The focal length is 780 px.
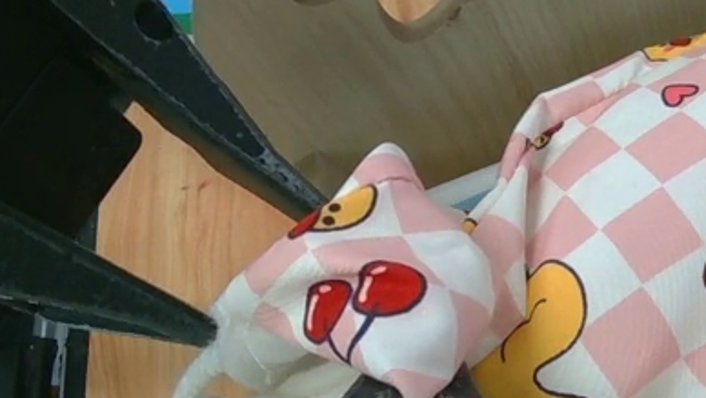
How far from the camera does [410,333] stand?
0.391 feet

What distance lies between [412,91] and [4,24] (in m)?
0.167

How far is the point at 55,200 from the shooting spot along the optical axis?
0.702 ft

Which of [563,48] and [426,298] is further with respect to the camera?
[563,48]

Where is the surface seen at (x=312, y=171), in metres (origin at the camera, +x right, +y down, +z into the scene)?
(-0.016, -0.011, 0.338)

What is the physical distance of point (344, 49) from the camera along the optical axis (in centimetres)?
29.6

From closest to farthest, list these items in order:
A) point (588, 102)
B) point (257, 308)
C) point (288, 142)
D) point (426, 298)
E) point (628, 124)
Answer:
point (426, 298) < point (257, 308) < point (628, 124) < point (588, 102) < point (288, 142)

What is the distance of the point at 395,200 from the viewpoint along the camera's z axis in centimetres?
13.7

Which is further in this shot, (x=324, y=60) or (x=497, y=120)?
(x=497, y=120)

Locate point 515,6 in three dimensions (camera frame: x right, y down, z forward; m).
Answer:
(0.060, -0.070, 0.287)

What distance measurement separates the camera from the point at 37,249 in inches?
7.08

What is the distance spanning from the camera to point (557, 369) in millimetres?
140

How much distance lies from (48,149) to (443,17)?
147 millimetres

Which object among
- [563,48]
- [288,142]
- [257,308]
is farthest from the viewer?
[288,142]

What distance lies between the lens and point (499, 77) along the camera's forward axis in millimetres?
316

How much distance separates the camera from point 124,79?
0.629ft

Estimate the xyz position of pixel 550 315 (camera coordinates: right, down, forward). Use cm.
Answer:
(3.8, 2.2, 14.7)

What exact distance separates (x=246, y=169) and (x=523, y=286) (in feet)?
0.264

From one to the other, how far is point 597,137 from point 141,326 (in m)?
0.122

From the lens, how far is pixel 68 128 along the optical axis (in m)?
0.208

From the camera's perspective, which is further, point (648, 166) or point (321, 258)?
point (648, 166)

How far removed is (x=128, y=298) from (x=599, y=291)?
0.108 m
